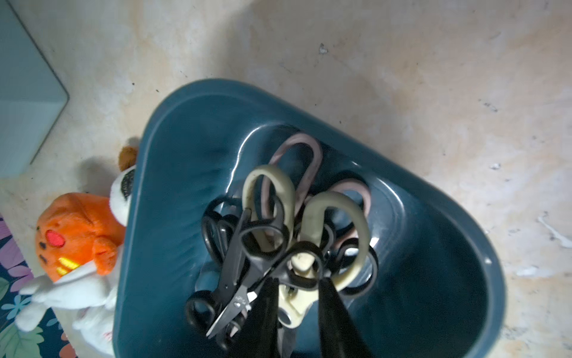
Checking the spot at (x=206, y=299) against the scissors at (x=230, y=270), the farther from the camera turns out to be the spot at (x=206, y=299).
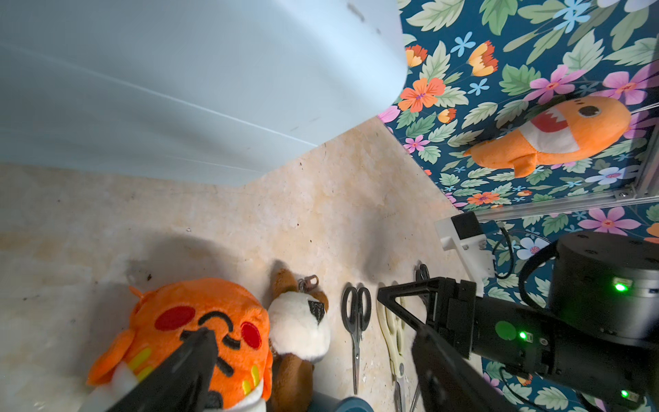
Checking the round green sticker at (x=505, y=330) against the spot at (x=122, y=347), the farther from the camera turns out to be the round green sticker at (x=505, y=330).
